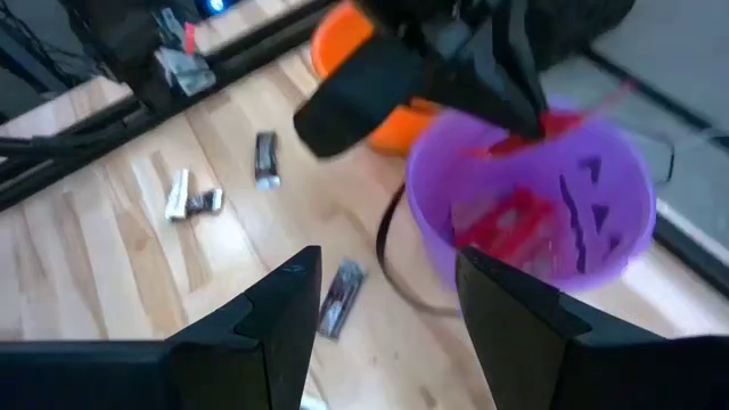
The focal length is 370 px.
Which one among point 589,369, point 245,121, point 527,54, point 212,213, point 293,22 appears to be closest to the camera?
point 589,369

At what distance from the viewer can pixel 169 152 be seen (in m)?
0.532

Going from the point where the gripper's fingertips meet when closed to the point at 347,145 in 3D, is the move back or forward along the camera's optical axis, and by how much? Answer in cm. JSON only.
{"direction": "forward", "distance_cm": 4.9}

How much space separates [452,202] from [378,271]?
0.368 feet

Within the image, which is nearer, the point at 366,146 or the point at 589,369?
the point at 589,369

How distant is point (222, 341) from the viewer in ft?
0.184

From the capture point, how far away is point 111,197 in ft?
1.668

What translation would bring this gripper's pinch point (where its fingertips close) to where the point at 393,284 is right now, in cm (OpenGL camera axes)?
(2.2, -6.7, -28.4)

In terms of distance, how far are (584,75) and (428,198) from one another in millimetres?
1589

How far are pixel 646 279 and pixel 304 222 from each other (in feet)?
1.188

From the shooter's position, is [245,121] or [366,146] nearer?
[366,146]

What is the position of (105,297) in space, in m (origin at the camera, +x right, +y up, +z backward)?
(-0.305, -0.112, -0.435)

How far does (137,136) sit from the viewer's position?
0.553 meters

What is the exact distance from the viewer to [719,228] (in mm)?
1188

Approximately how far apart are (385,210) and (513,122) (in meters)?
0.248

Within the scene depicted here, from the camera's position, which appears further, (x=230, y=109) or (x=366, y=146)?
(x=230, y=109)

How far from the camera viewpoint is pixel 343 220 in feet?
1.440

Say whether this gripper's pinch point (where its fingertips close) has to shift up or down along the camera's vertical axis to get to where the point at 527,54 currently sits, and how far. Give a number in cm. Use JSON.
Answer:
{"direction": "up", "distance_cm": 9.7}

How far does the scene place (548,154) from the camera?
35.5 centimetres

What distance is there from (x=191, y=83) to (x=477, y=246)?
470mm

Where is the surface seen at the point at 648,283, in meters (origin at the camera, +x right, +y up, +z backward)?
(0.279, -0.078, -0.358)

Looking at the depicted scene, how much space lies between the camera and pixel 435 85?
0.187 m

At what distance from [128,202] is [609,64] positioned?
6.082ft

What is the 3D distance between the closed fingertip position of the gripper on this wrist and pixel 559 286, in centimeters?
18.4

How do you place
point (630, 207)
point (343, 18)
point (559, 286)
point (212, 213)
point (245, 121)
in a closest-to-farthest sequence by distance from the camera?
point (559, 286) → point (630, 207) → point (343, 18) → point (212, 213) → point (245, 121)

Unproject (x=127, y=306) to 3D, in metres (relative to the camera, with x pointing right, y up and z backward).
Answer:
(-0.273, -0.120, -0.425)

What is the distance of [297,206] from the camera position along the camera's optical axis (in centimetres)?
45.8
